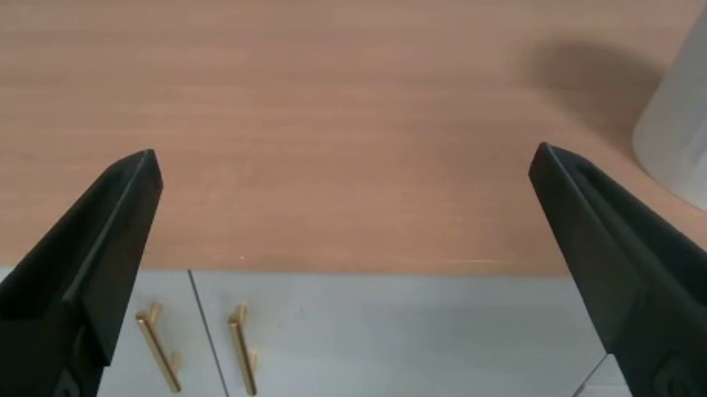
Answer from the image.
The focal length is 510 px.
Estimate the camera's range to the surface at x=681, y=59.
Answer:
around 0.43 m
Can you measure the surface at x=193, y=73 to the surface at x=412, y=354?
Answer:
around 0.39 m
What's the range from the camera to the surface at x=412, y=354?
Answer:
around 0.52 m
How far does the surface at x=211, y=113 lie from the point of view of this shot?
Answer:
around 0.51 m
